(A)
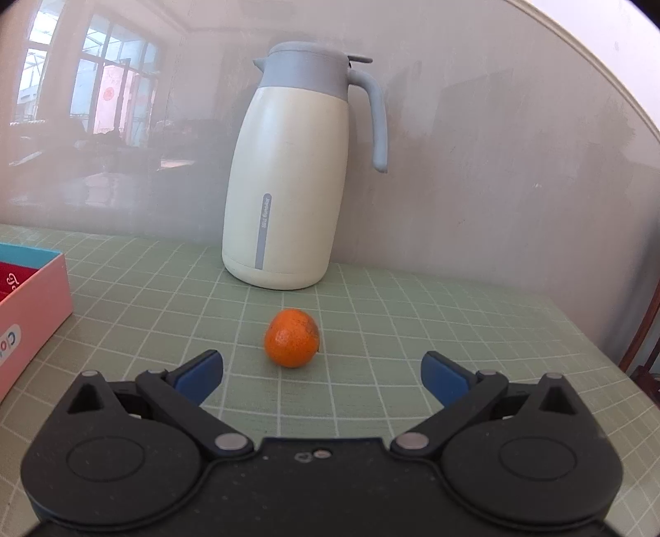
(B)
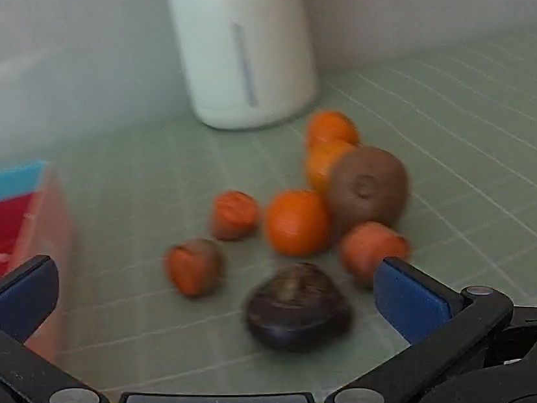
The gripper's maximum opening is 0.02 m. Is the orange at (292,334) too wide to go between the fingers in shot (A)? yes
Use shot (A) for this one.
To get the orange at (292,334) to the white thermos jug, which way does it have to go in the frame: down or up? up
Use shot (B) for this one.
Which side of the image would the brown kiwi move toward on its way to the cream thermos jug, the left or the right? left
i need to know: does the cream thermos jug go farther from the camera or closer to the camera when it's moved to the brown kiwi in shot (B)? closer
